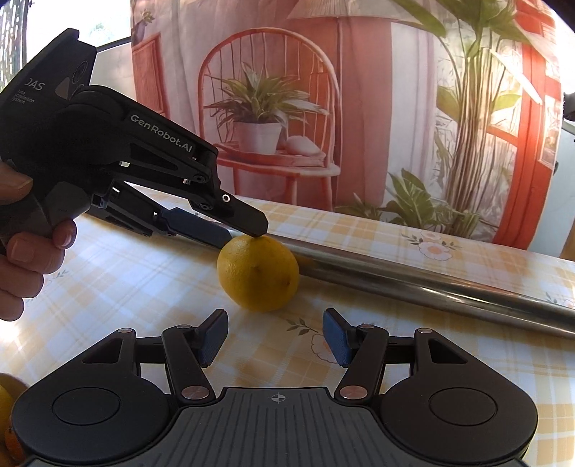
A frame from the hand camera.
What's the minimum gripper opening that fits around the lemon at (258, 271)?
In reality, the lemon at (258, 271) is 5.6 centimetres wide.
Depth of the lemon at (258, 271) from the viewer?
By my estimate, the lemon at (258, 271) is 17.0 centimetres from the camera.
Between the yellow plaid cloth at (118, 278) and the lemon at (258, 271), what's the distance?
Going straight from the yellow plaid cloth at (118, 278) to the lemon at (258, 271) covers 16.2 centimetres.
